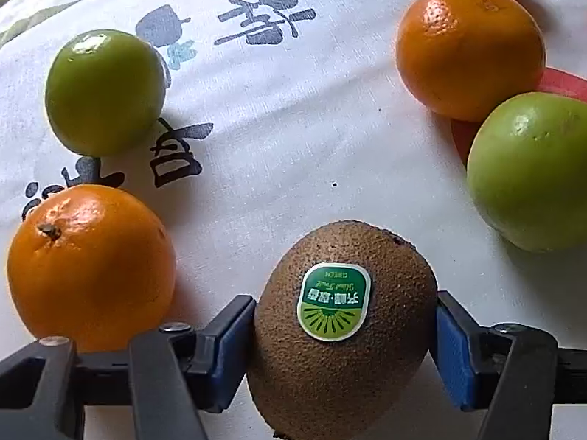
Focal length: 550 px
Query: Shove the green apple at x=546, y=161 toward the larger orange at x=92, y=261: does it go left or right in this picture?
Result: Left.
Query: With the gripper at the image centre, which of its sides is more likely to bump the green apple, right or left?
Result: Right.
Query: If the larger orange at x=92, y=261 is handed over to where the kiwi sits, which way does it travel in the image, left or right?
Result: Right.
